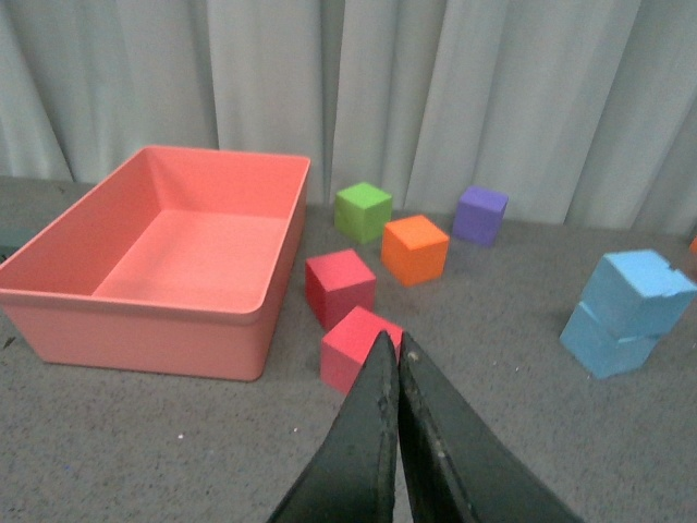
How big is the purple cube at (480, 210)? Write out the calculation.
Actual span ≈ 8.1 cm
Opposite edges: (472, 241), (486, 188)
Apparent span = √((486 − 472)² + (241 − 188)²) = 55 px
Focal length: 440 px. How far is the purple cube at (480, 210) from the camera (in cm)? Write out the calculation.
Depth = focal length × actual span ÷ apparent span = 440 × 8.1 ÷ 55 = 64.8 cm
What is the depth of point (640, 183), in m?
0.655
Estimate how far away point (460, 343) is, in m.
0.478
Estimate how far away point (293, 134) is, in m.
0.659
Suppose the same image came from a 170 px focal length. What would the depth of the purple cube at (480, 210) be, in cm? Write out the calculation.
Depth = focal length × actual span ÷ apparent span = 170 × 8.1 ÷ 55 = 25.0 cm
